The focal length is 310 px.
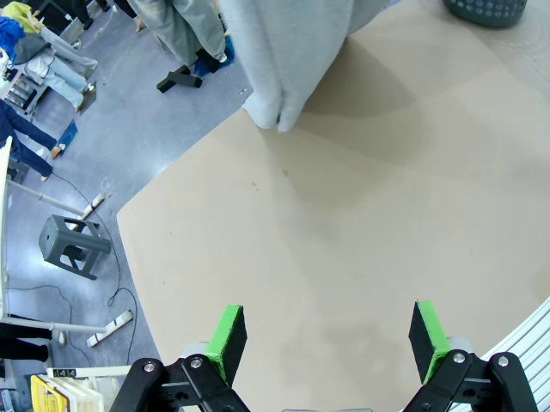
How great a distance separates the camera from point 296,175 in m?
0.497

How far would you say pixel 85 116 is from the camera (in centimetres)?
260.4

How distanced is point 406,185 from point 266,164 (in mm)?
233

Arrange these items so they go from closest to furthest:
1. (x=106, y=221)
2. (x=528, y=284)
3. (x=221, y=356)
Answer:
(x=221, y=356)
(x=528, y=284)
(x=106, y=221)

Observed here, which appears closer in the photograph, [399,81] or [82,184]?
[399,81]

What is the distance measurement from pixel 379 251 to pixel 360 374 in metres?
0.174

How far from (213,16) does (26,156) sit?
6.980 feet

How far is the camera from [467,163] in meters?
0.391

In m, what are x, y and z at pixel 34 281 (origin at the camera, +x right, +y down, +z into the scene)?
(-2.265, 0.682, 2.269)

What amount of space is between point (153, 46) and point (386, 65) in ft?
8.795

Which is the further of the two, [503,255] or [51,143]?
[51,143]

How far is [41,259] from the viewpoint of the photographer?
228.2 centimetres

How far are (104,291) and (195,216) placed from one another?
169.9 centimetres

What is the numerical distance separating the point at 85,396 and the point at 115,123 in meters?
2.079

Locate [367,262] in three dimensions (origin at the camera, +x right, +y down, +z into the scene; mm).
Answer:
(129, 72, 414)

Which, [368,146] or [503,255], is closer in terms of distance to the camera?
[503,255]

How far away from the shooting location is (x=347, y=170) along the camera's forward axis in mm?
464

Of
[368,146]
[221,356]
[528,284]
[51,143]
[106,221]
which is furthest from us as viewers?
[51,143]

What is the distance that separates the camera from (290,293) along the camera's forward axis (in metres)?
0.444

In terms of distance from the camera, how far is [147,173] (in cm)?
193.7

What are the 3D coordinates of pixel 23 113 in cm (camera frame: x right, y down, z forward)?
(-364.2, -140.4, 330.7)

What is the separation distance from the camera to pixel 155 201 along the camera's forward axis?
0.609m

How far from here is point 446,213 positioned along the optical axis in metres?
0.387
